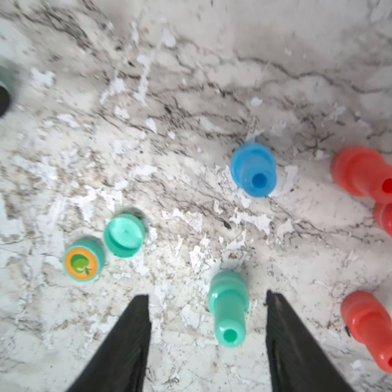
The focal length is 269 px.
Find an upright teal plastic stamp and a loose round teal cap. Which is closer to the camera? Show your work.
Upright teal plastic stamp: at (227, 307), depth ≈ 15.8 cm
Loose round teal cap: at (124, 235), depth ≈ 17.9 cm
Depths: 15.8 < 17.9
Closer to the camera: upright teal plastic stamp
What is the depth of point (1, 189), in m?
0.181
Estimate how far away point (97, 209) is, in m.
0.180
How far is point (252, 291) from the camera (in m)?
0.185
